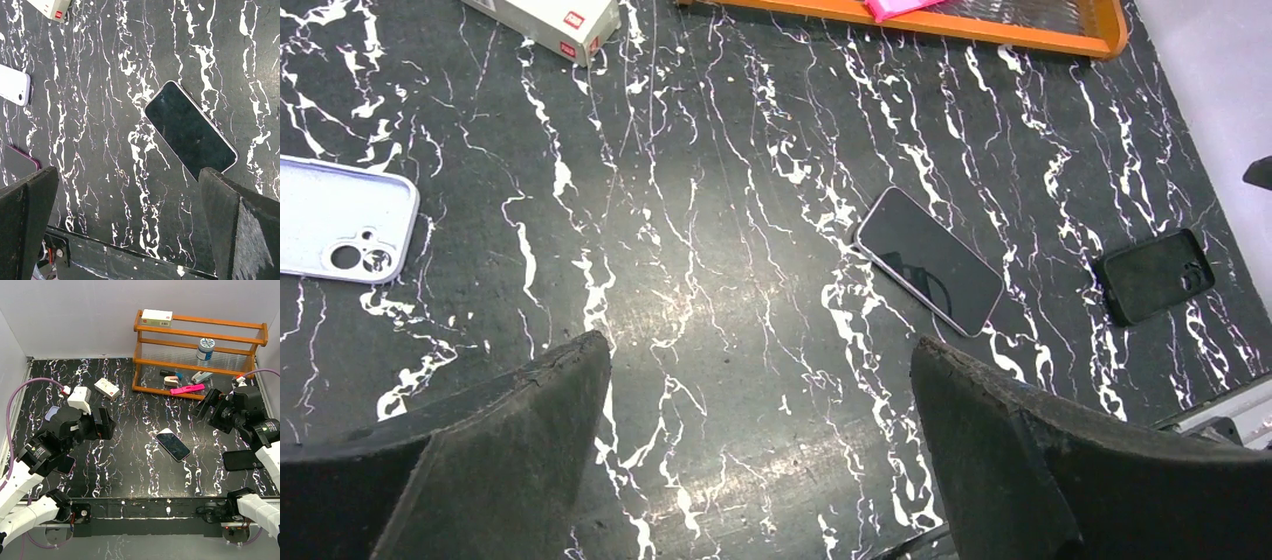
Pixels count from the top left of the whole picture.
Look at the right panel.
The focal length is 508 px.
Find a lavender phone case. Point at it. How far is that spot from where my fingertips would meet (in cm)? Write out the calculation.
Where the fingertips would meet: pixel (758, 345), depth ≈ 14.9 cm
Lavender phone case: pixel (340, 218), depth ≈ 33.0 cm
Ahead = object depth − fingertip depth = 33.0 − 14.9 = 18.1 cm
Right of the fingertips ≈ -27.9 cm
Down from the fingertips ≈ -6.2 cm
Distance = √(ahead² + right² + down²) = √(18.1² + (-27.9)² + (-6.2)²) = 33.8 cm
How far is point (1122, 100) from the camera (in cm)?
58.7
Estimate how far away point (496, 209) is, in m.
0.363
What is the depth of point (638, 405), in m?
0.363
